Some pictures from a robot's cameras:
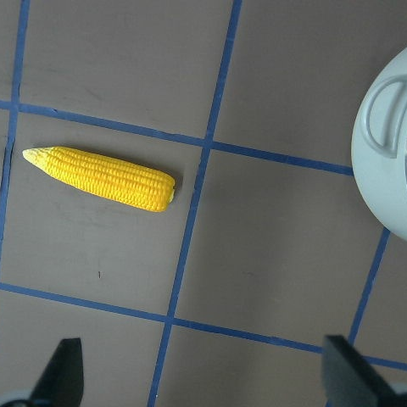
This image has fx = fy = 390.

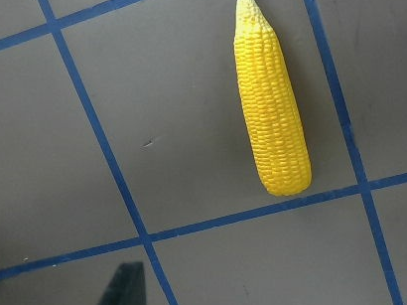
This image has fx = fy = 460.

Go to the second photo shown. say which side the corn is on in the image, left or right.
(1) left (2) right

(2)

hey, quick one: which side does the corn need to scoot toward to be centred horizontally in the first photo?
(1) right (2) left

(1)

